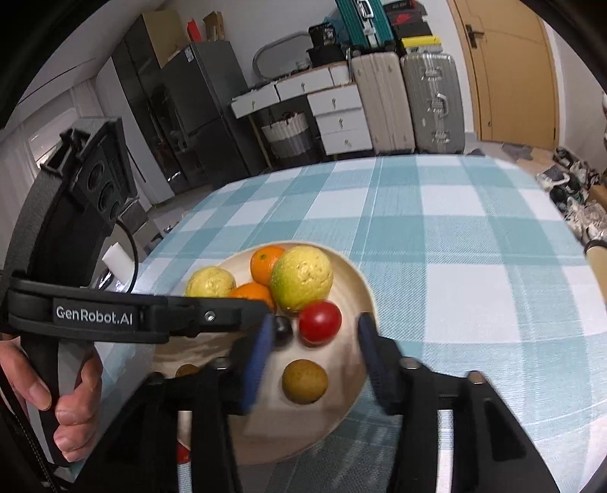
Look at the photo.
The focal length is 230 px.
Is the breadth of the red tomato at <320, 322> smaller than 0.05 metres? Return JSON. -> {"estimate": true}
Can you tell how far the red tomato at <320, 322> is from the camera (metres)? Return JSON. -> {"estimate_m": 0.150}
